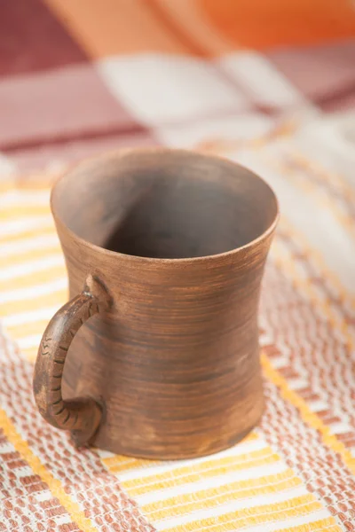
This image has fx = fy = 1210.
I want to know how far pixel 122,451 is from the clay mug located at 156,303. Use metres.
0.077m
What distance separates the mug rim located at 161,260 from the camera? Use metres.
0.452m
What is the depth value of the handle's curved grip located at 56,359? Use metres.
0.464m
Find the distance between the clay mug located at 156,303 and the camera. Use metres.
0.465m
Roughly how far is the mug rim located at 161,260 from the handle's curved grip located at 56,359 in the actual scene? Use metres.
0.057m
Pixel 250,410 — depth? Use metres.
0.524m
What's the depth of pixel 99,273 in this frame? Use metres.
0.466m
How far is pixel 118,270 from where the picture was taken? Use metres.
0.460m
